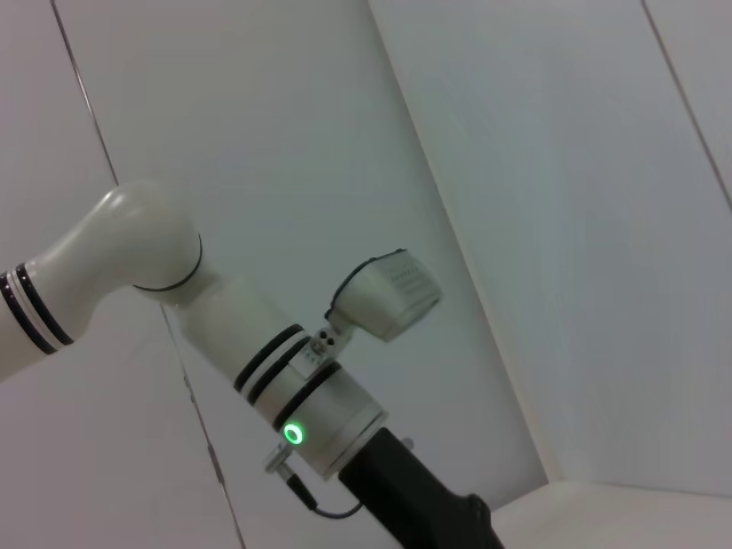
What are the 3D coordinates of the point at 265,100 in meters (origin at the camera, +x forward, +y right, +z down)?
(0.863, -0.134, -0.219)

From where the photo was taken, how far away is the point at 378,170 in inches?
35.84

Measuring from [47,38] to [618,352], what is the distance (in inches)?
27.83

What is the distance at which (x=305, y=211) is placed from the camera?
0.861 meters

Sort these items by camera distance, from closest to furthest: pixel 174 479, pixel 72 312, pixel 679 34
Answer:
pixel 72 312, pixel 679 34, pixel 174 479

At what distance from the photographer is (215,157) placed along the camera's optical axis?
82.7 centimetres

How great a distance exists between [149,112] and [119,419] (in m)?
0.347

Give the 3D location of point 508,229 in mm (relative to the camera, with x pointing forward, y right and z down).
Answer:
(834, 162, -57)

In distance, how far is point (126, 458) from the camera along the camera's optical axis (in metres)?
0.736

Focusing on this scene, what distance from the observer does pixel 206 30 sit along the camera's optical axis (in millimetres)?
845

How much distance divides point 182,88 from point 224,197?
0.137 metres

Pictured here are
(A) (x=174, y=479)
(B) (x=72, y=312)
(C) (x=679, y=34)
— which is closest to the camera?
(B) (x=72, y=312)

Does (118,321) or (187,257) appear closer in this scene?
(187,257)

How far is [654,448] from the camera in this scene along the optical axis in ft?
2.374

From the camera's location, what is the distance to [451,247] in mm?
932

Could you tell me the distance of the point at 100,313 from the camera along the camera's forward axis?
0.752 m

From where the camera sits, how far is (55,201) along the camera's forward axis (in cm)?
75.3

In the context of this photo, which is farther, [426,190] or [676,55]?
[426,190]

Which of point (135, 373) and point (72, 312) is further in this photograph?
point (135, 373)

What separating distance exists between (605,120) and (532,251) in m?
0.193

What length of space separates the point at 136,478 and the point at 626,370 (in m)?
0.526

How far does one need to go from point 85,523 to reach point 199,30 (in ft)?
1.868

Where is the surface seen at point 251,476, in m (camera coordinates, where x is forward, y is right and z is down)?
(0.780, -0.138, 0.224)
